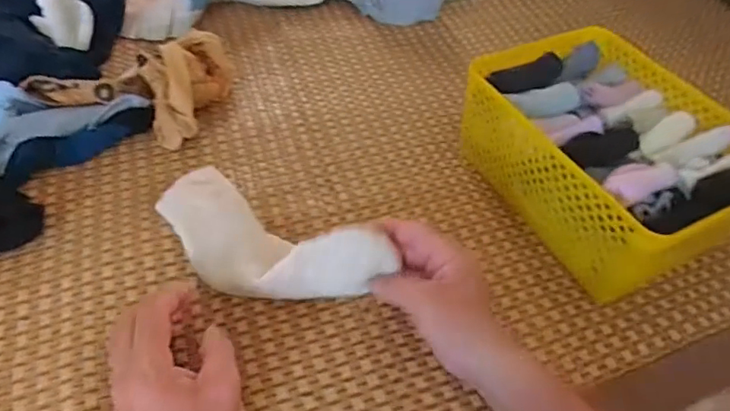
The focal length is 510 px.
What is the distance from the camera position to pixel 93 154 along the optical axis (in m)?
0.575

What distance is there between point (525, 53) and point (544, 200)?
172 millimetres

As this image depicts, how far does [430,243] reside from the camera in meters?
0.441

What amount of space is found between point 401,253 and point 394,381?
0.111m

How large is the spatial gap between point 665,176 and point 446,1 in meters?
0.507

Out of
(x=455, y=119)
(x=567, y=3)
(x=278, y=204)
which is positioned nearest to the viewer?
(x=278, y=204)

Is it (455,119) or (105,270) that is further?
(455,119)

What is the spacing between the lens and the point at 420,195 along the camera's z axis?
57.7cm

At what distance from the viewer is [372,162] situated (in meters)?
0.605

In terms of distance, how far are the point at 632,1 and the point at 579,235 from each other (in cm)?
56.6

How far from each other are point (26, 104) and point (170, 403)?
0.391 metres

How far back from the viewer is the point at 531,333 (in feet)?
1.569

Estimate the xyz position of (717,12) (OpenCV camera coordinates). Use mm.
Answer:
(579, -316, 844)

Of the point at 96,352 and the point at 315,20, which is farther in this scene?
the point at 315,20

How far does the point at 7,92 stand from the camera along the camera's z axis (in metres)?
0.558

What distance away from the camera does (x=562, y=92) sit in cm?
54.9

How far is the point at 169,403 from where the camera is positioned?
0.361 metres

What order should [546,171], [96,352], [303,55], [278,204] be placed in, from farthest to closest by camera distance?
[303,55] → [278,204] → [546,171] → [96,352]

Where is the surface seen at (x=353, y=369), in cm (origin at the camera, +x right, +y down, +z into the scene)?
(-1.0, 14.3, 44.8)

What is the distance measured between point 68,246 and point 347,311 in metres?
0.276

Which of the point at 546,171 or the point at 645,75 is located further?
the point at 645,75

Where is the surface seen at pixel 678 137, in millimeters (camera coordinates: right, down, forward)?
(322, -70, 528)

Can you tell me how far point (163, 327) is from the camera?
1.252ft
